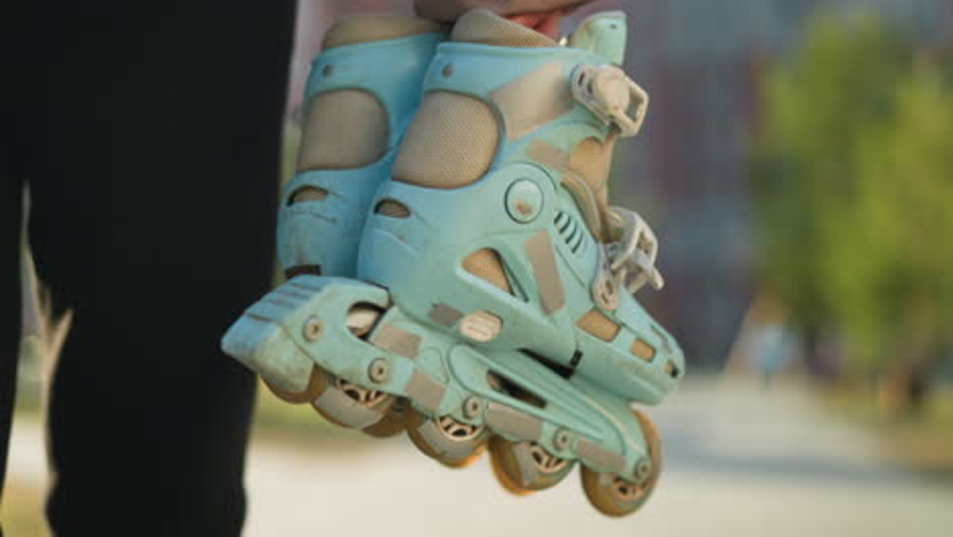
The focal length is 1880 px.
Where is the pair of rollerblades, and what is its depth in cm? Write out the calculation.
Pixel: (471, 255)
Edge pixels: (402, 19), (540, 487)
Size in pixels = sqrt((540 - 402)**2 + (487 - 19)**2) = 488 px
Physical size ~ 33.0 cm
Distance = focal length * physical size / size in pixels = 1880 * 33.0 / 488 = 127.1 cm
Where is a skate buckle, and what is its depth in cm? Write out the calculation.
Pixel: (626, 259)
Edge pixels: (611, 310), (638, 214)
Size in pixels = sqrt((638 - 611)**2 + (310 - 214)**2) = 100 px
Physical size ~ 7.1 cm
Distance = focal length * physical size / size in pixels = 1880 * 7.1 / 100 = 133.5 cm
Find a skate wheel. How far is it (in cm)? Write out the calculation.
Pixel: (622, 489)
Edge pixels: (599, 511), (658, 438)
Size in pixels = sqrt((658 - 599)**2 + (511 - 438)**2) = 94 px
Physical size ~ 7.0 cm
Distance = focal length * physical size / size in pixels = 1880 * 7.0 / 94 = 140.0 cm
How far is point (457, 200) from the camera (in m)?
1.24
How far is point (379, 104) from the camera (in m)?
1.32
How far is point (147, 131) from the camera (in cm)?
129.3
